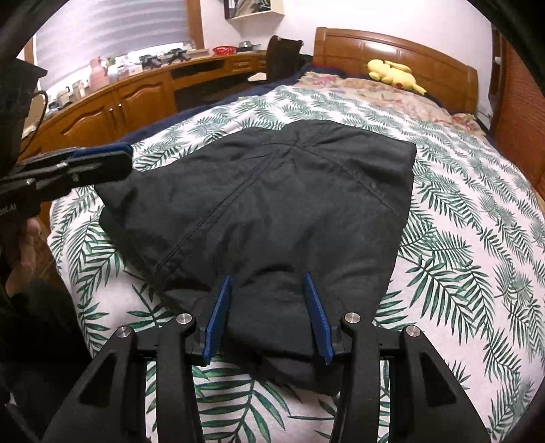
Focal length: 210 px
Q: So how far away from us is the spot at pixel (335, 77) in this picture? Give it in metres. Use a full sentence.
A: Seen from the camera, the spot at pixel (335, 77) lies at a depth of 1.179 m.
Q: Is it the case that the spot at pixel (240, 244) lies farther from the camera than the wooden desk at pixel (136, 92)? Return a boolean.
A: False
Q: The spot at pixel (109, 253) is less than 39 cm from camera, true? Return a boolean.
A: True
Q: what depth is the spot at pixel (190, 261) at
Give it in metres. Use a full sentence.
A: In camera coordinates, the spot at pixel (190, 261) has a depth of 0.131 m.
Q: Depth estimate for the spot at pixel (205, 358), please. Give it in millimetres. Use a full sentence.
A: The spot at pixel (205, 358) sits 62 mm from the camera.
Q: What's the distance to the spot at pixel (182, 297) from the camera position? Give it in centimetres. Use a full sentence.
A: From the lens, the spot at pixel (182, 297) is about 12.6 cm away.
